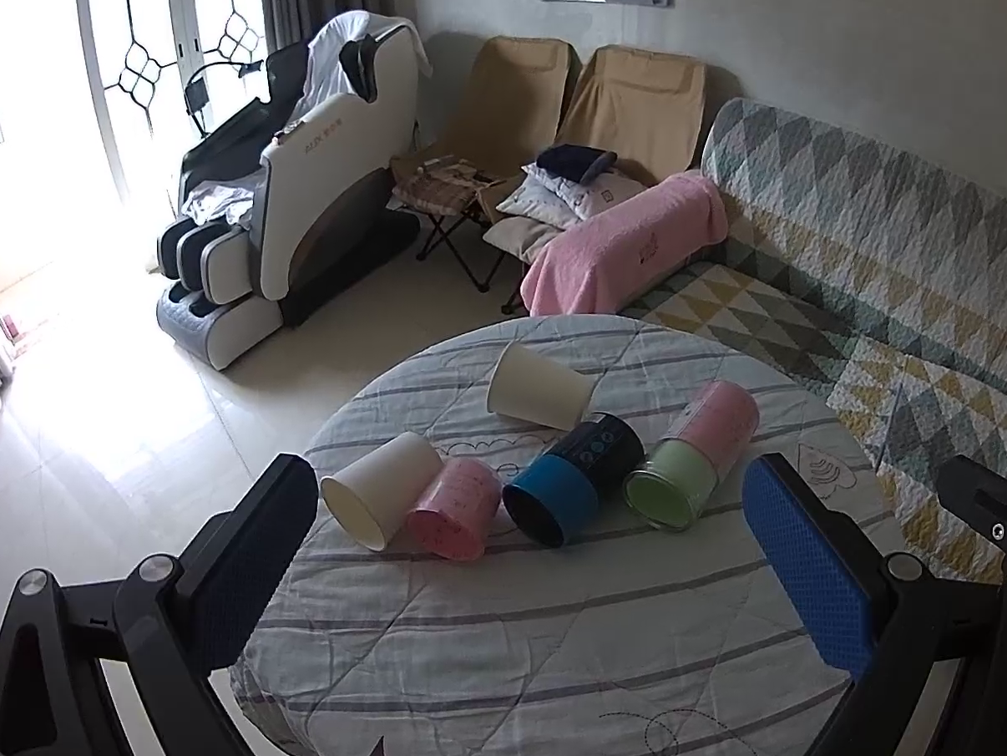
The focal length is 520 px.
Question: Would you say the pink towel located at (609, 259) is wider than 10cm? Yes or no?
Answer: Yes.

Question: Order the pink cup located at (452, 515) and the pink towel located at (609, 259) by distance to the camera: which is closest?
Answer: The pink cup.

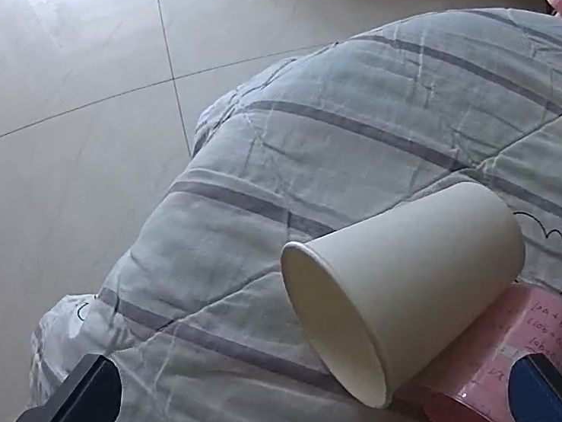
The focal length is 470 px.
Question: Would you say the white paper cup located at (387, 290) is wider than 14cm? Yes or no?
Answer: No.

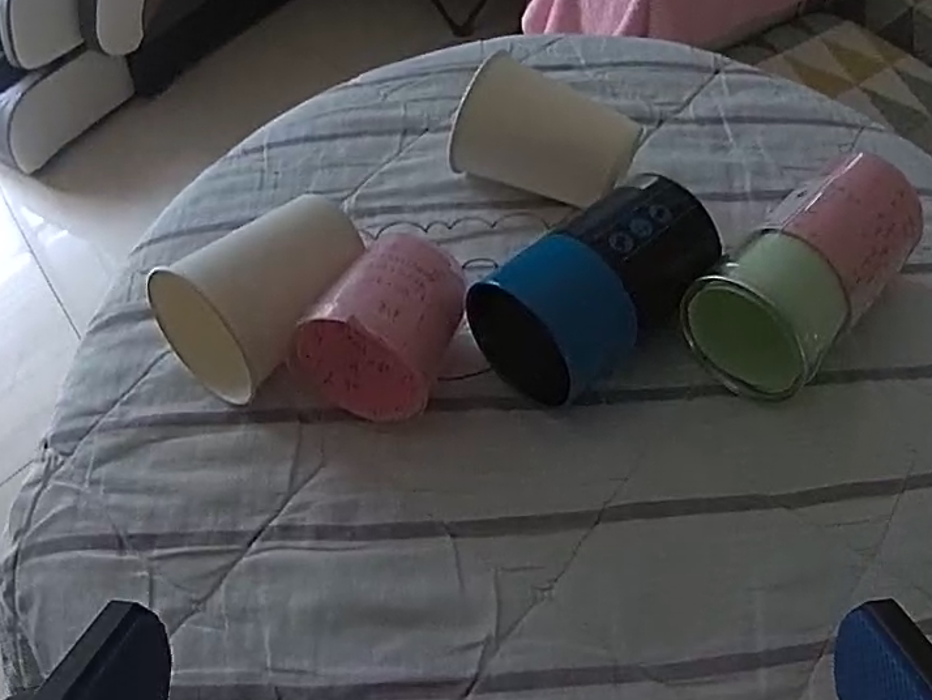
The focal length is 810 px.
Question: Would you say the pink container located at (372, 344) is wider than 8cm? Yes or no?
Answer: No.

